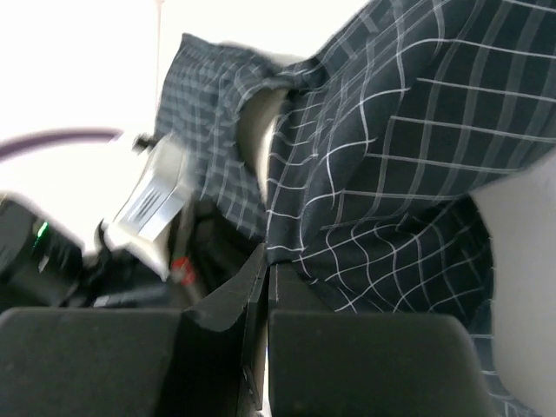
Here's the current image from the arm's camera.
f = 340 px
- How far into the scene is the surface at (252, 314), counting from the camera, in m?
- ~0.076 m
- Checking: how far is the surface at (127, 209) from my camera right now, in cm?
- ~17.9 cm
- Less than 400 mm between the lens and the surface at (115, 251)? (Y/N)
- Y
